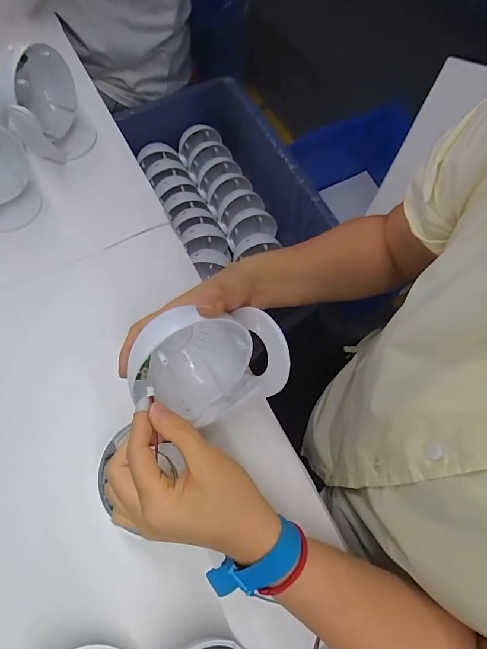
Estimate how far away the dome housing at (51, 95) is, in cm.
50.9
